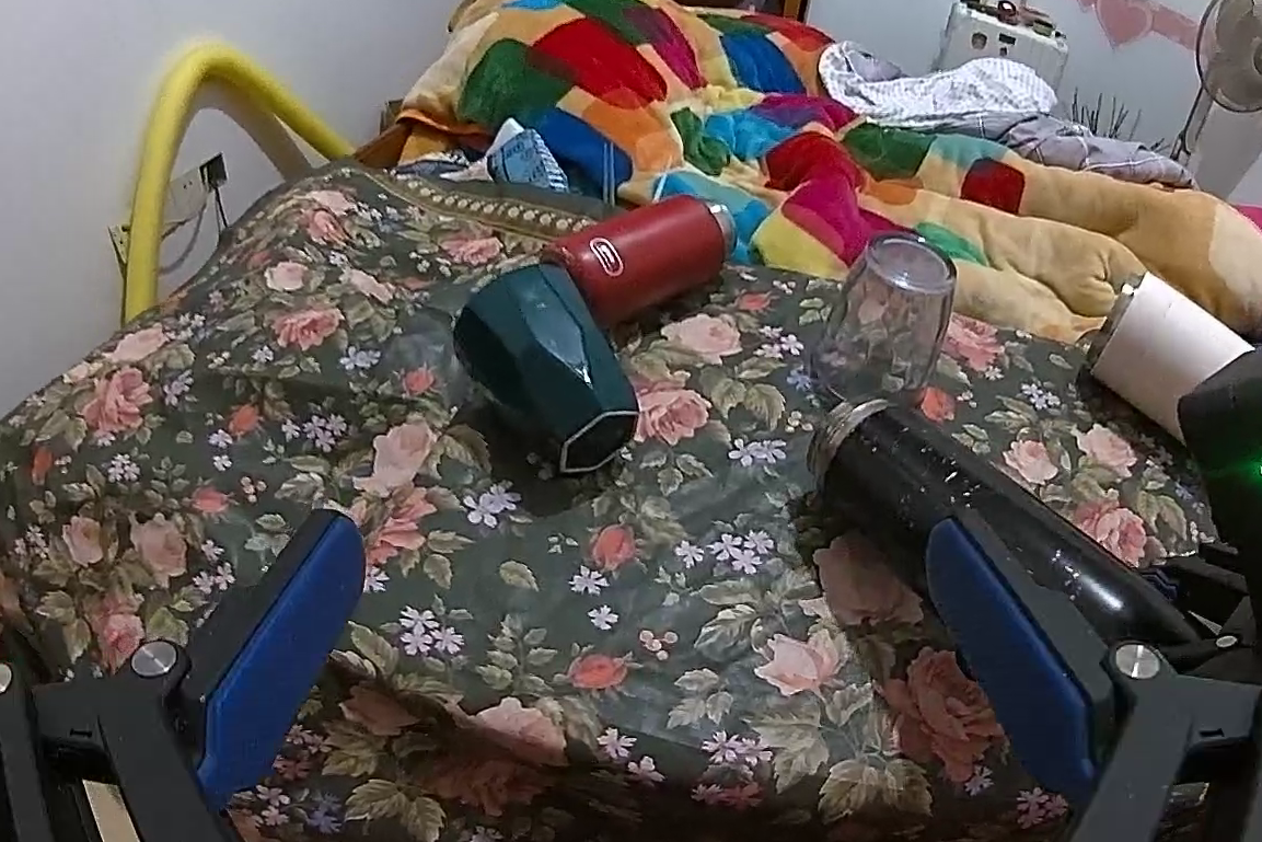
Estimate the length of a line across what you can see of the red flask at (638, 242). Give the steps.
Physical size ≈ 5.9 cm
Endpoints: (625, 211), (664, 301)
Size in the image = √((664 - 625)² + (301 - 211)²) = 98 px
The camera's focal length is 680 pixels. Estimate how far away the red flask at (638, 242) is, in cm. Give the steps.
Depth = focal length × physical size / size in the image = 680 × 5.9 / 98 = 40.9 cm
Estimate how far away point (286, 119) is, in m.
1.264
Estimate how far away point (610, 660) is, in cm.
25.0
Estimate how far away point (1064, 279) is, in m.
0.657
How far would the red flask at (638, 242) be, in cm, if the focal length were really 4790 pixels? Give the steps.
Depth = focal length × physical size / size in the image = 4790 × 5.9 / 98 = 288.4 cm
